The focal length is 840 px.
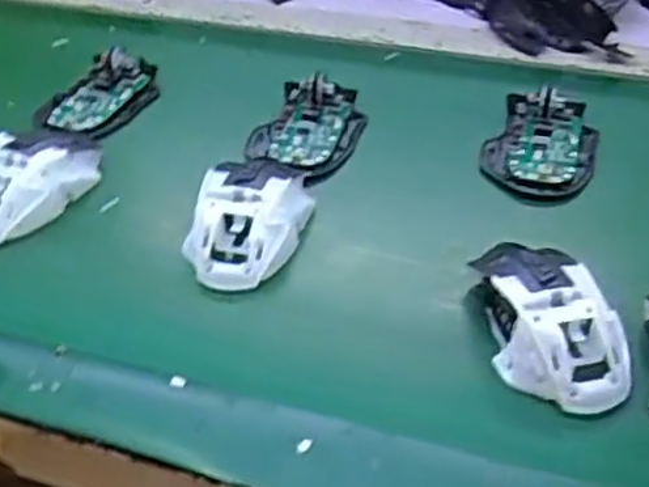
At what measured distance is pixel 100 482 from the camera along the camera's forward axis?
429 millimetres

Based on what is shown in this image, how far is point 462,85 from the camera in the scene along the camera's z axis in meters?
0.666

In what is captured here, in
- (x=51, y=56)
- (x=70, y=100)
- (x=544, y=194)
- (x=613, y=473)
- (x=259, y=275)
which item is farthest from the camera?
(x=51, y=56)

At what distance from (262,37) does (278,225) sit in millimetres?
291

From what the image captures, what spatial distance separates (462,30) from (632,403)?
416 millimetres

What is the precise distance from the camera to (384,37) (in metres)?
0.732

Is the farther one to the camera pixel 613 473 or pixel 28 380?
pixel 28 380

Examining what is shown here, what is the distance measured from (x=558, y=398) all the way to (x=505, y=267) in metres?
0.077

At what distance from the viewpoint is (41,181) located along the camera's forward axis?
1.776 feet

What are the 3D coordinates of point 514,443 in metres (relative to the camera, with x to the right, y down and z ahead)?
(0.093, 0.098, 0.414)

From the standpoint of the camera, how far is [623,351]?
16.88 inches

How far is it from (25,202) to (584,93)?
411 millimetres

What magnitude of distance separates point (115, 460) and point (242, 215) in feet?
0.533

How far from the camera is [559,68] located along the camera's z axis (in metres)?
0.674

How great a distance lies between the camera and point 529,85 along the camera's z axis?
653mm

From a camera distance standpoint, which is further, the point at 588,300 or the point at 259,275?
the point at 259,275

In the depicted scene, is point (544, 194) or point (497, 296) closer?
point (497, 296)

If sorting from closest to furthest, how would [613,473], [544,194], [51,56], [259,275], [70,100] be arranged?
[613,473], [259,275], [544,194], [70,100], [51,56]

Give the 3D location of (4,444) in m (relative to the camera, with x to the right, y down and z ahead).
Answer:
(-0.169, 0.106, 0.440)

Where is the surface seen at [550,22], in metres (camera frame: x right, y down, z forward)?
(0.190, -0.186, 0.713)

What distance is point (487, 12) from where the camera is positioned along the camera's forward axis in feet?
2.497

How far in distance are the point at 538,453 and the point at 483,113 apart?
1.010ft

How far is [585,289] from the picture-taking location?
17.36 inches
